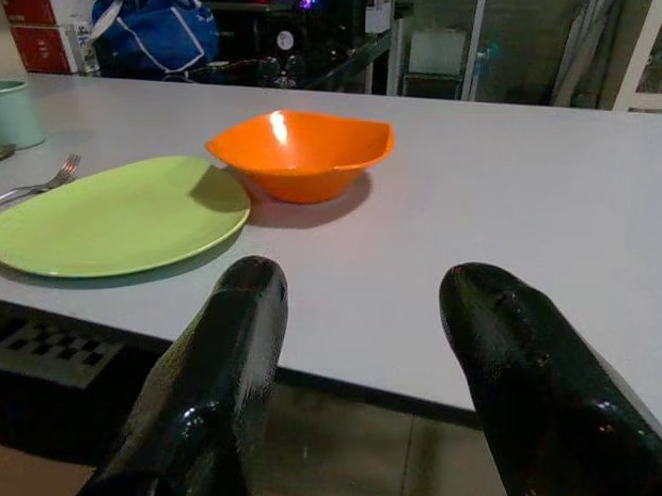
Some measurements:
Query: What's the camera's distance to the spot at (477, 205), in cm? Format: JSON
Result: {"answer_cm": 43.0}
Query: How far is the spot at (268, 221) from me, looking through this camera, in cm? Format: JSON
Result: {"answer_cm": 40.4}
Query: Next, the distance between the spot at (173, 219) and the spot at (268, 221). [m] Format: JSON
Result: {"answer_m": 0.089}
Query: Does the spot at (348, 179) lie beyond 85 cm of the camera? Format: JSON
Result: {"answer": false}
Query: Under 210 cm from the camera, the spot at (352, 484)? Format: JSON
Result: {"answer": true}
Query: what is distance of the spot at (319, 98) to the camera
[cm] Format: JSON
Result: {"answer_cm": 83.2}
